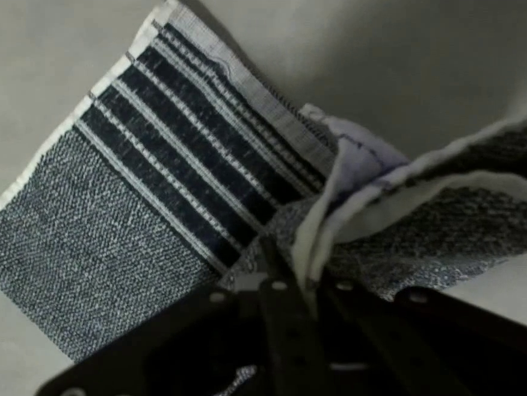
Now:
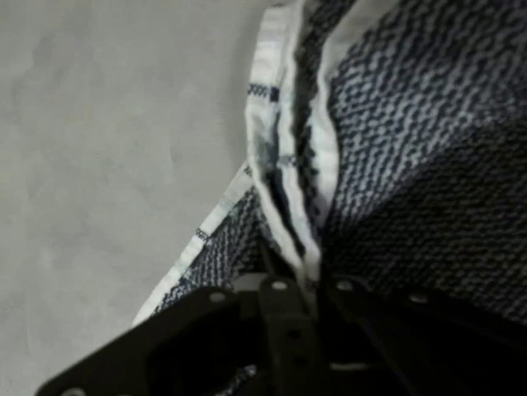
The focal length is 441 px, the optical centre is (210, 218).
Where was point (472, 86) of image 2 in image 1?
out of view
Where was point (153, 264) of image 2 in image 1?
[5, 120]
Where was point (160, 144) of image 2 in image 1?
out of view
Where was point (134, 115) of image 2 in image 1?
out of view
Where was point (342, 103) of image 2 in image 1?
out of view
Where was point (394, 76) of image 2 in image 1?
out of view
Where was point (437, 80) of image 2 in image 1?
out of view
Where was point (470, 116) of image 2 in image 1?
out of view
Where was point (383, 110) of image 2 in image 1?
out of view
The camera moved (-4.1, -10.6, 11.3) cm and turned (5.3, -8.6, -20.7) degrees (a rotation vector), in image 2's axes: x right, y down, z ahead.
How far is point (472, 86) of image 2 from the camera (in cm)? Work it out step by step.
Same point in image 1: out of view, so can't triangulate
Estimated depth ≈ 13.7 cm
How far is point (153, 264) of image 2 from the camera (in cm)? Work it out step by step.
Same point in image 1: (5, 120)
Lens distortion: small
With the camera's turn undone = (5, 120) rotated by (-5.3, 8.6, 20.7) degrees = (119, 115)
Disparity in y = 115 - 264 = -149 px
Pixels from centre = 115 - 218 = -103 px
Depth = (focal length * move down - pixels from centre * move ahead) / disparity = (441 * (-10.6) - (-103) * 11.3) / (-149) = (-4674.6 - (-1163.9)) / (-149) = -3510.7 / (-149) = 23.6 cm
